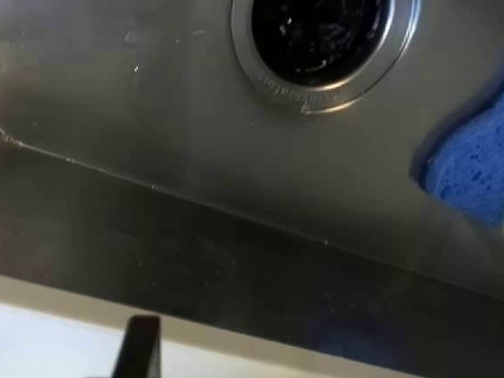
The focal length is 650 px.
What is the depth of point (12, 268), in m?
0.28
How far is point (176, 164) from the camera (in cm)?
41.8
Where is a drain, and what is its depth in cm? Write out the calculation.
Position in the image: (327, 3)
Edge pixels: (232, 32), (411, 32)
Size in pixels = 411 - 232 = 179 px
Physical size ≈ 11.6 cm
Distance = focal length · physical size / size in pixels = 650 · 11.6 / 179 = 42.1 cm
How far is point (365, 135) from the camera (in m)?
0.44
